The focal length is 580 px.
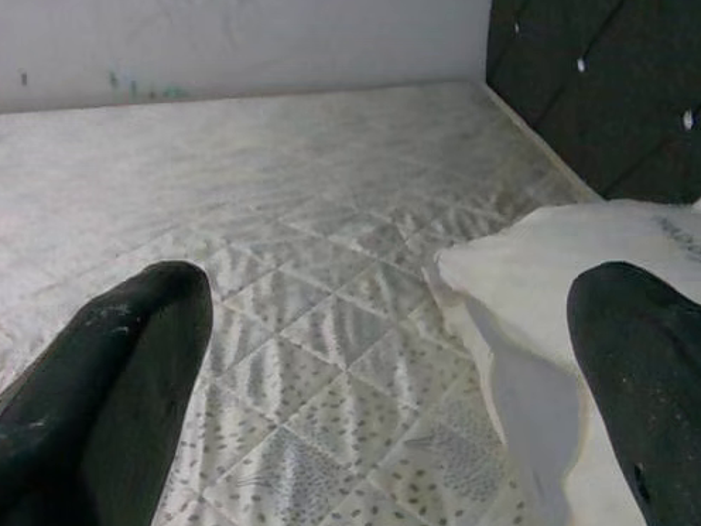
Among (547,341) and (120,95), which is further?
(120,95)

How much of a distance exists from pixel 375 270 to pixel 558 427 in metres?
0.368

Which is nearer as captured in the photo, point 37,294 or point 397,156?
point 37,294

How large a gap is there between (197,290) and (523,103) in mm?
1097

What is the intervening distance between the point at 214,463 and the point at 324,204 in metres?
0.458

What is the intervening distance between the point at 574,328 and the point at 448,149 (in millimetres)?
942

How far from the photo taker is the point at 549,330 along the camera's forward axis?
46.0cm

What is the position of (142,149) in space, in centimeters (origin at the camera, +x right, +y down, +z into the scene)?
(-38.3, -20.9, 105.8)

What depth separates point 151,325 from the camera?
0.252 feet

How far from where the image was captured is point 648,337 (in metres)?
0.077

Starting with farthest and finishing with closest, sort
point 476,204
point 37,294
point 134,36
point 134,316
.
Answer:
1. point 134,36
2. point 476,204
3. point 37,294
4. point 134,316

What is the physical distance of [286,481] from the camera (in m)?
0.498

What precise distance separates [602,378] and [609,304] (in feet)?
0.040

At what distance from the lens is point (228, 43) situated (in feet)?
3.988

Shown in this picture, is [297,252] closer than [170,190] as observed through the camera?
Yes

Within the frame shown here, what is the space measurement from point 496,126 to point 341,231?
445 millimetres

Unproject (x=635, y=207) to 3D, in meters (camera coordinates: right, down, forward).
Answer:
(0.282, -0.055, 0.565)

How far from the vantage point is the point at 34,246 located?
31.82 inches

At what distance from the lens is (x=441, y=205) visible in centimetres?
86.4

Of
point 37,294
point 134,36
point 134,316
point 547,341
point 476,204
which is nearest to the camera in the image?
point 134,316

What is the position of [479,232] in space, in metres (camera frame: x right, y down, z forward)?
(0.181, -0.043, 0.802)

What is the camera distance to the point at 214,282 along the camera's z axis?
72.7cm

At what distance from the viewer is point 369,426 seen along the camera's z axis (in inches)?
21.39
